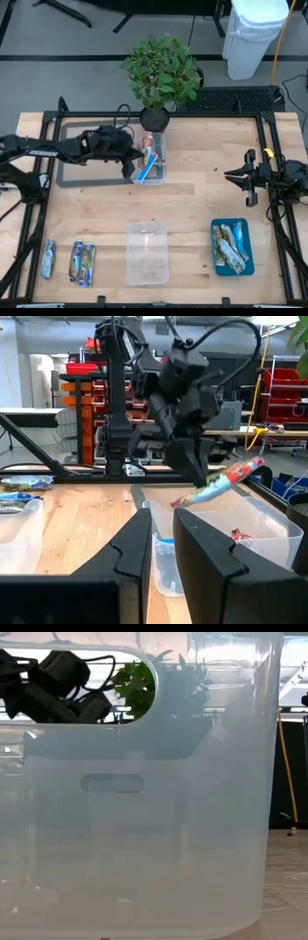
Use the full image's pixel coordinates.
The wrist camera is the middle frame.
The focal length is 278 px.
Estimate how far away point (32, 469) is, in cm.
78.6
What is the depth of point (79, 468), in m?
0.834
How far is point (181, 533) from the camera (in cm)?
8.9
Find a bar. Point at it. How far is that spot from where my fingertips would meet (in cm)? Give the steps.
Where the fingertips would meet: at (161, 518), depth ~ 10.9 cm
Bar: at (224, 481), depth ~ 36.6 cm
Ahead = object depth - fingertip depth = 36.6 - 10.9 = 25.7 cm
Right of the fingertips ~ 10.8 cm
Down from the fingertips ~ -0.5 cm
Distance = sqrt(ahead**2 + right**2 + down**2) = sqrt(25.7**2 + 10.8**2 + (-0.5)**2) = 27.9 cm
